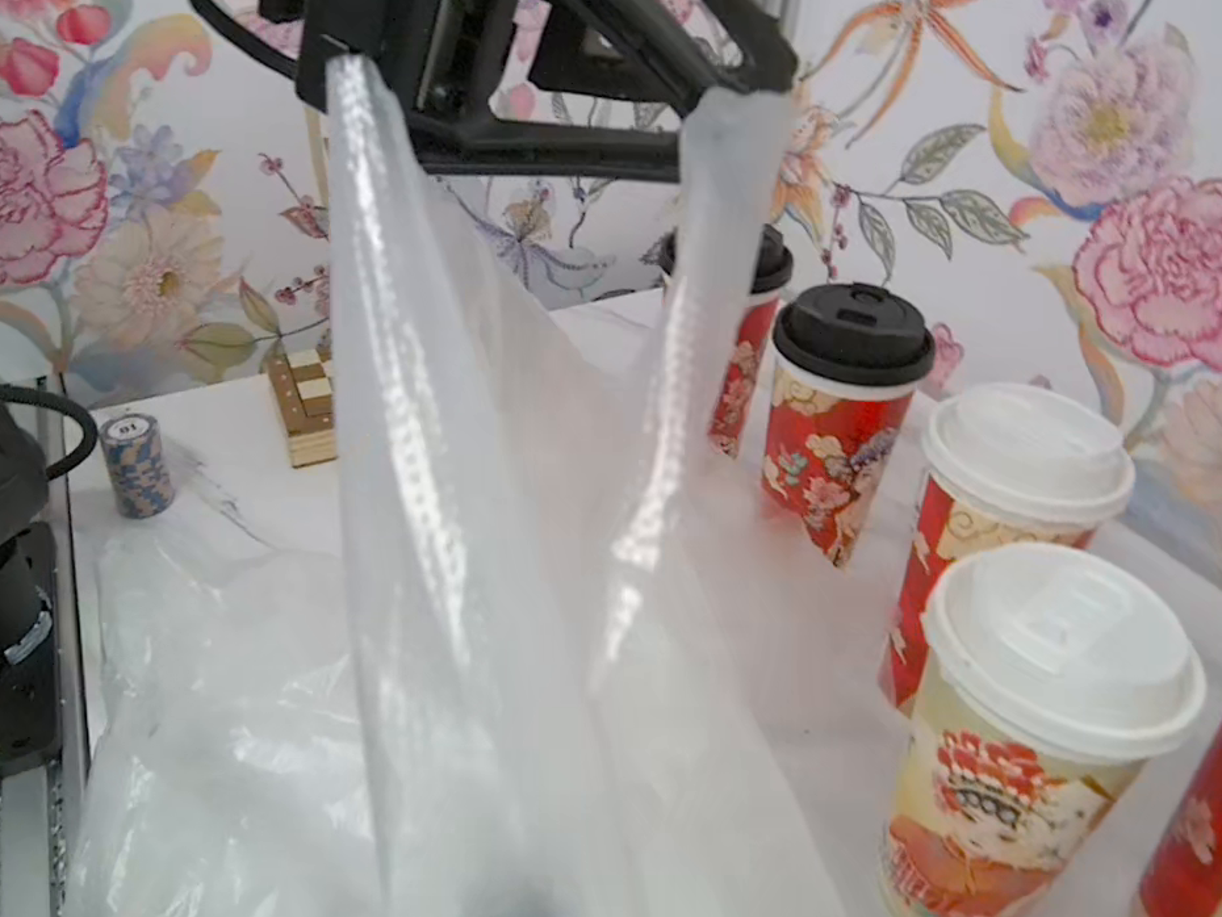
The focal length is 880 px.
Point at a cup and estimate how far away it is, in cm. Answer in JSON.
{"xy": [1068, 674], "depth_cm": 29.3}
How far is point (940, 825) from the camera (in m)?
0.36
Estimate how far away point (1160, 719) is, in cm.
29.1
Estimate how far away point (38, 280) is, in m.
0.76
